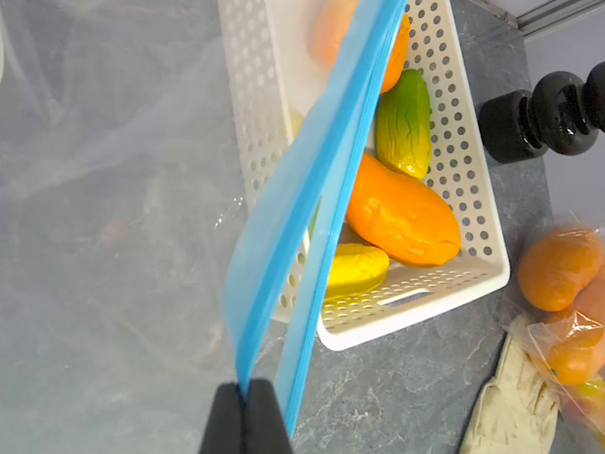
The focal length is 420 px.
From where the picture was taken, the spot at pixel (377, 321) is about 328 mm away.
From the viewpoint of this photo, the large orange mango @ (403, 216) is 408 mm away.
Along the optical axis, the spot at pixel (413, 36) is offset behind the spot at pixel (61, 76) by 206 mm.
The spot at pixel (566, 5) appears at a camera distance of 751 mm.
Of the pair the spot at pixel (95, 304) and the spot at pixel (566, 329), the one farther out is the spot at pixel (566, 329).
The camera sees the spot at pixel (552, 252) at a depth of 620 mm.
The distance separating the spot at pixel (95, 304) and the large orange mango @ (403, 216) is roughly 274 mm.
